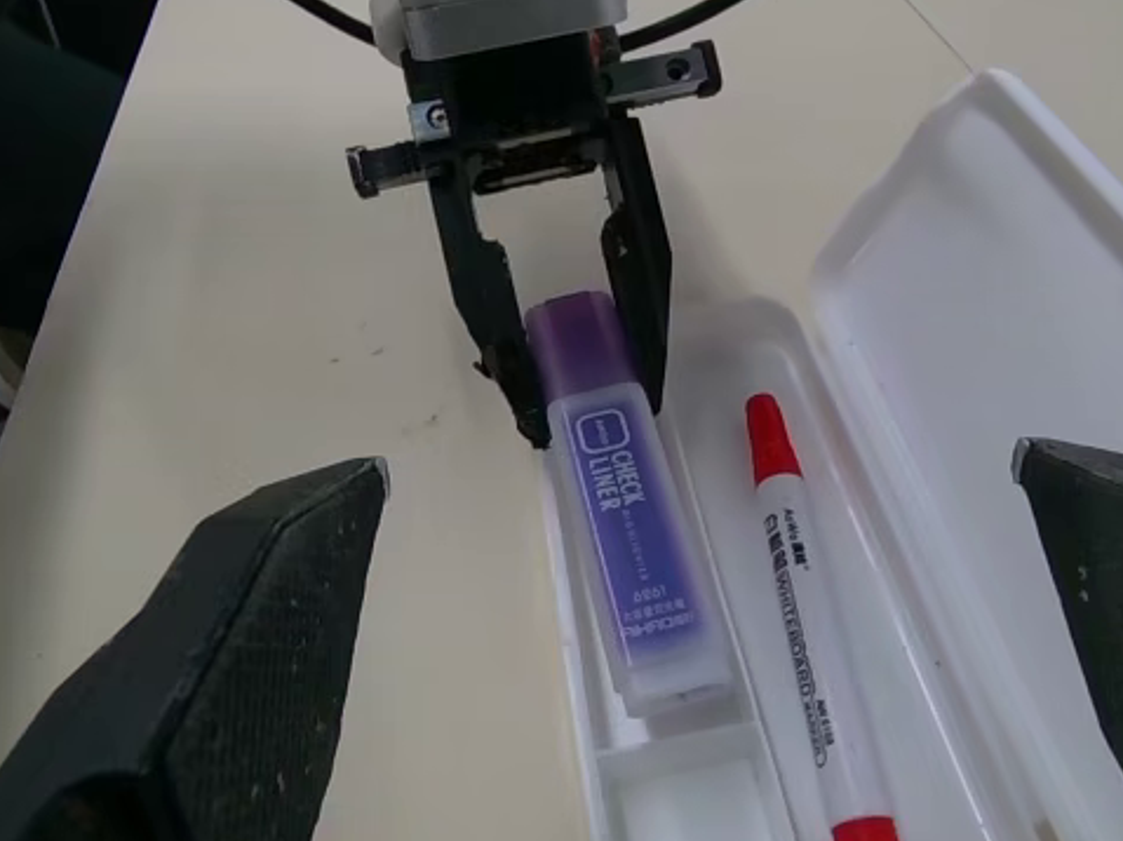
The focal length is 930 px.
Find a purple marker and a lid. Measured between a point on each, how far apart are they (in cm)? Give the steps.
Purple marker: at (651, 600), depth ≈ 21.7 cm
Lid: at (1006, 301), depth ≈ 22.4 cm
Gap across the image ≈ 11.2 cm
Depth gap = 22.4 − 21.7 = 0.7 cm
Total distance = √(gap across the image² + depth gap²) = √(11.2² + 0.7²) = 11.2 cm
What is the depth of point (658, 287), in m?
0.241
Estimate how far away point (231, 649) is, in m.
0.065
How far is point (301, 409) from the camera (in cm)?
29.1
